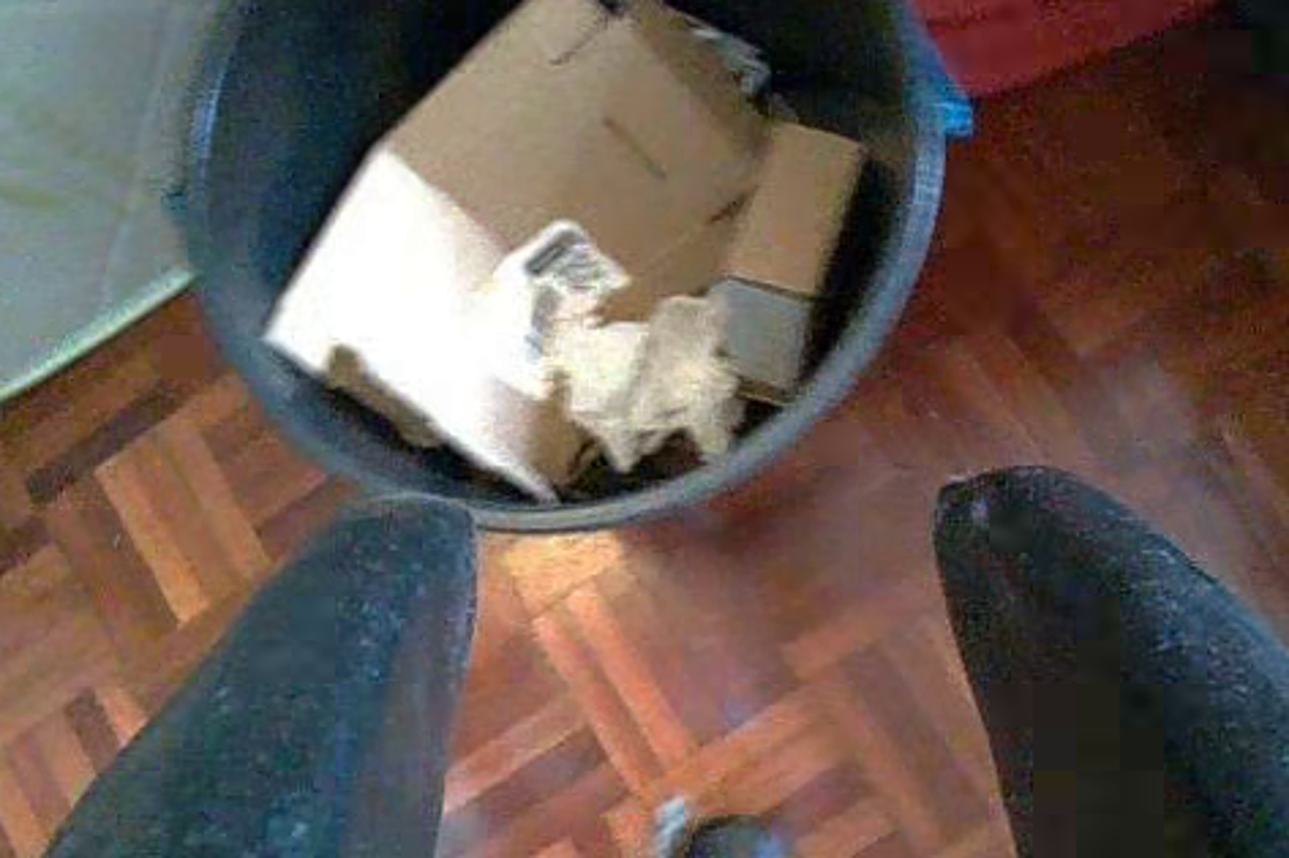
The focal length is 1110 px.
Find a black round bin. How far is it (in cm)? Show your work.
Position in the image: (287, 55)
Endpoints: (189, 171), (941, 171)
Apparent span = 941 − 189 = 752 px
True span ≈ 31.8 cm
Depth = focal length × true span ÷ apparent span = 1110 × 31.8 ÷ 752 = 46.9 cm
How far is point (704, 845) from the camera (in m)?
0.636
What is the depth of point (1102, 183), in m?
0.677
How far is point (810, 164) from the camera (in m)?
0.483
